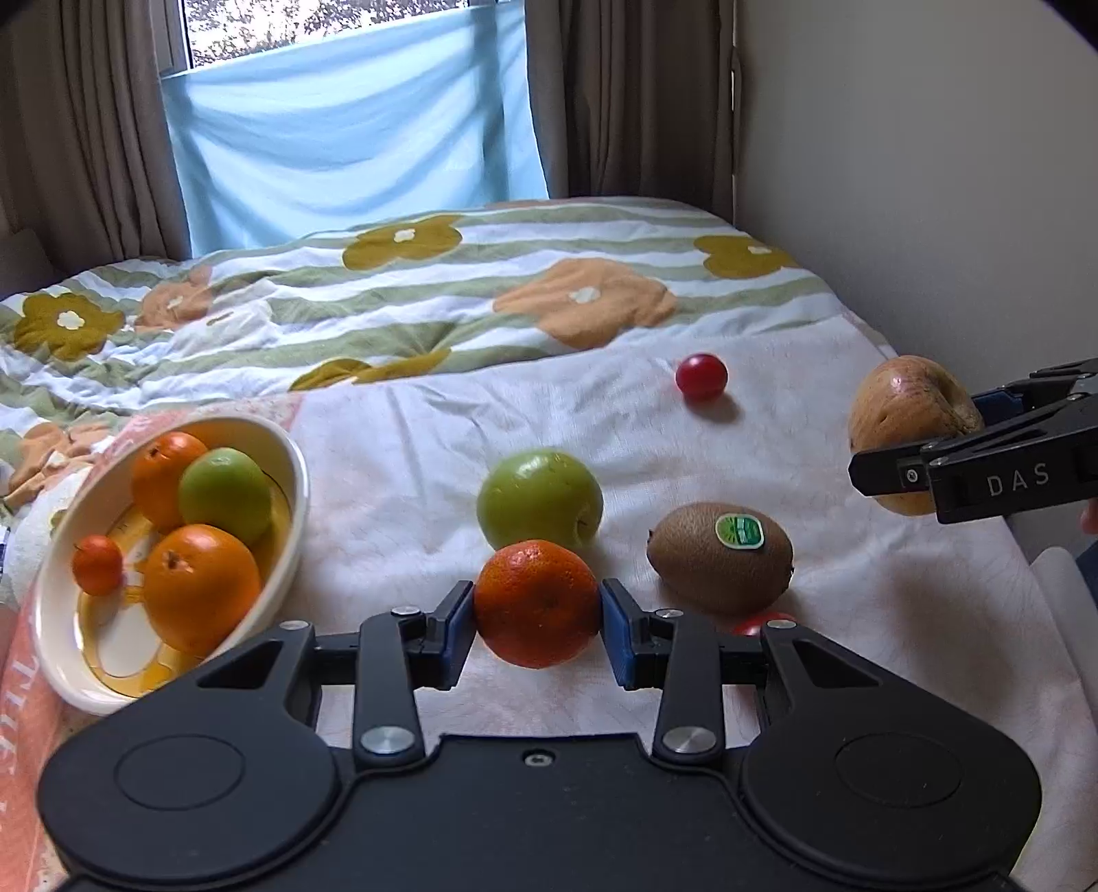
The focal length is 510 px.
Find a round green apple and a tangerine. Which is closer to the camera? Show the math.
Round green apple: pixel (543, 493), depth: about 21.1 cm
Tangerine: pixel (535, 595), depth: about 13.5 cm
Comparison: 13.5 < 21.1
Answer: tangerine
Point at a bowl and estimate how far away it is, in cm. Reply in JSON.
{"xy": [116, 654], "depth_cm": 19.0}
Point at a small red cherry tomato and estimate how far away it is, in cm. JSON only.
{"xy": [703, 376], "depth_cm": 30.4}
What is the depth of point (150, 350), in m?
0.821
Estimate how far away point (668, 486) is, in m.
0.263
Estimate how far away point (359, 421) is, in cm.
31.2
